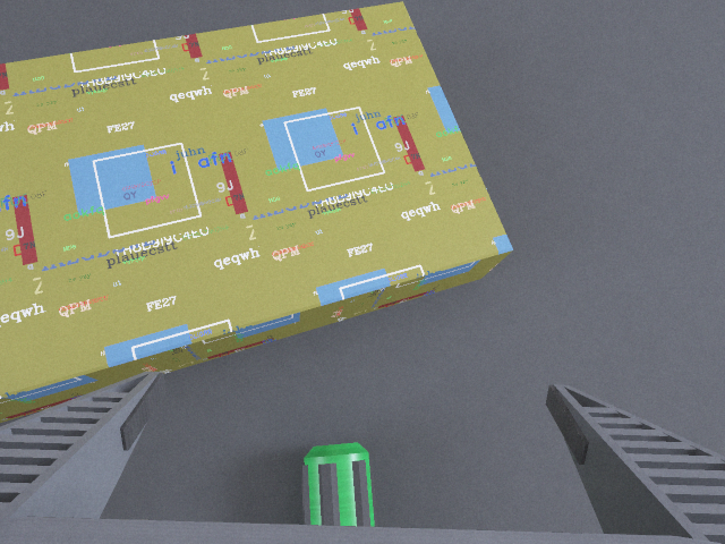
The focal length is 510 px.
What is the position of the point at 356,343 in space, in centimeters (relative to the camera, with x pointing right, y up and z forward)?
(-0.2, -2.5, 17.9)

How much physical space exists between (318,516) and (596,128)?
0.193 metres

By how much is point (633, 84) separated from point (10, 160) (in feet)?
0.821

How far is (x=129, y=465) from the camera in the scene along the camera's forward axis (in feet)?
0.516

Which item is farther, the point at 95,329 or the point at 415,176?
the point at 415,176

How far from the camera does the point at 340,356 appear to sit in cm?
17.7

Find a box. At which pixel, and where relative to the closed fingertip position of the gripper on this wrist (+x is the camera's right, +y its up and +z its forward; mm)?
(223, 197), offset (-41, 48, 43)

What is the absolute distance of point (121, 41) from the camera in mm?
207

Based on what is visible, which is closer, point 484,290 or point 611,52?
point 484,290

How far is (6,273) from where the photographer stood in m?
0.141

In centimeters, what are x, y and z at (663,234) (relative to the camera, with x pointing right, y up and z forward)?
(12.4, 1.6, 21.2)

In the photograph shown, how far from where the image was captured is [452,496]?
0.167m

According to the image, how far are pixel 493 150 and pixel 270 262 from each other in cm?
11.3

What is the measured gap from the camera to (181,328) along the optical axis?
14.2cm

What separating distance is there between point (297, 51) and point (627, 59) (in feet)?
0.530

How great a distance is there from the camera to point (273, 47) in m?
0.178

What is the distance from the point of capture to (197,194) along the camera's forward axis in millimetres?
156

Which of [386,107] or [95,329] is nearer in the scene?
[95,329]
